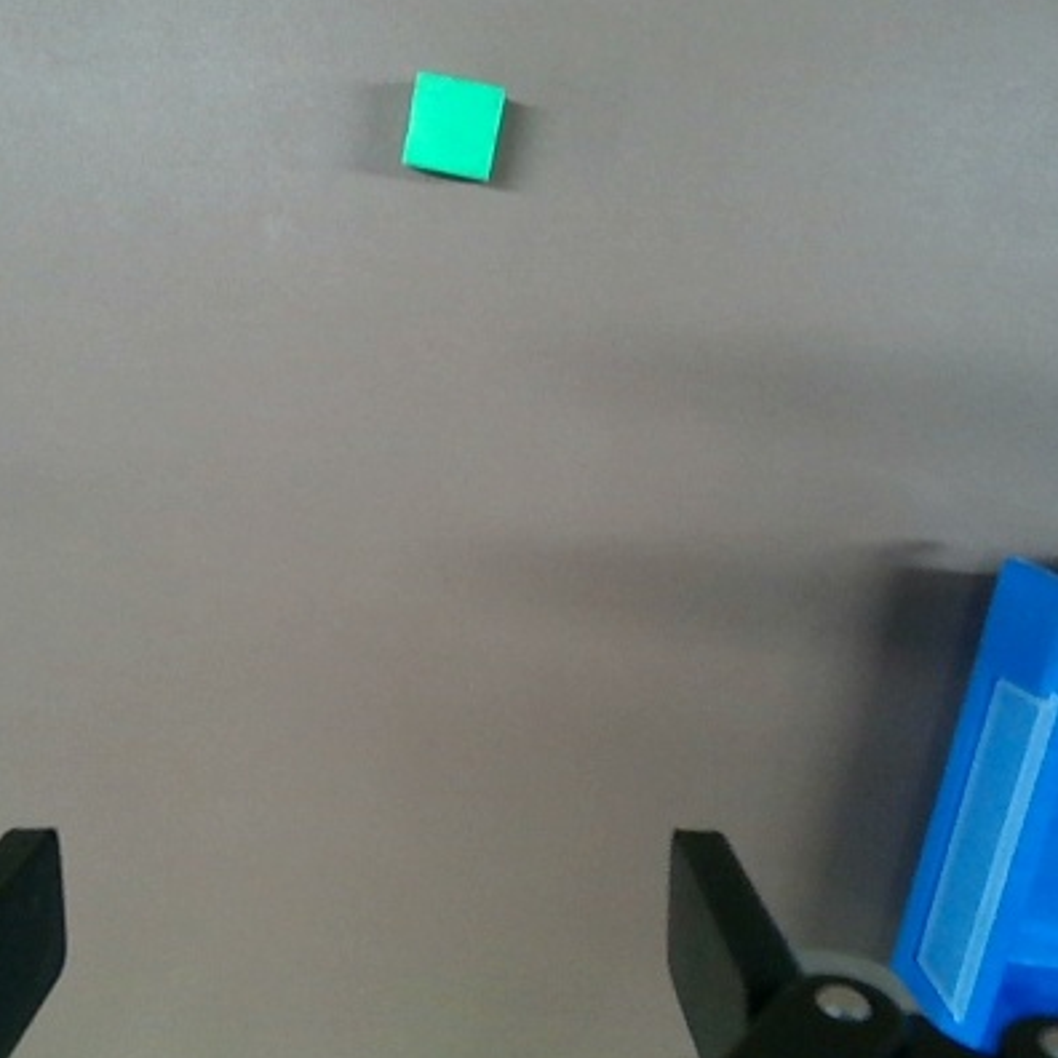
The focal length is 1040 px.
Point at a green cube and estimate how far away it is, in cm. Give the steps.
Location: (452, 118)
Endpoints: (446, 175), (462, 78)
Span in pixels = √((462 - 446)² + (175 - 78)²) = 98 px
Real span ≈ 3.6 cm
Depth = focal length × real span / span in pixels = 1040 × 3.6 / 98 = 38.2 cm
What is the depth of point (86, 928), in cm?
54.5
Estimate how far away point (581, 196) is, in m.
0.434
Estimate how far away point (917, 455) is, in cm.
45.5
